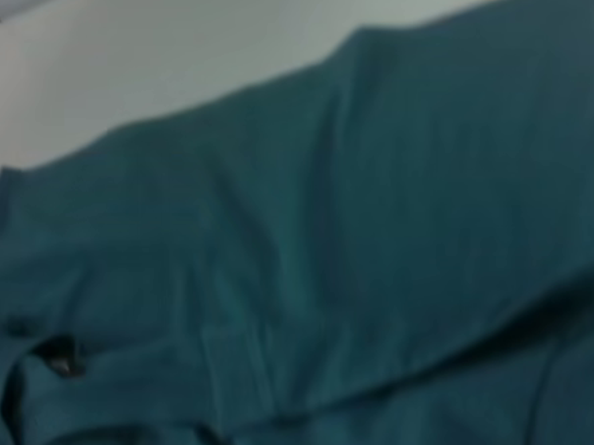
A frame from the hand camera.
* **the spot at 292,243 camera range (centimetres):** 45.6
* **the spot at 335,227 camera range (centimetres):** 44.9
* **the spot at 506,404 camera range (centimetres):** 30.8
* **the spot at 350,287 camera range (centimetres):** 40.9
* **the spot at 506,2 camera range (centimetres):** 52.5
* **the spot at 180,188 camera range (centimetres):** 56.4
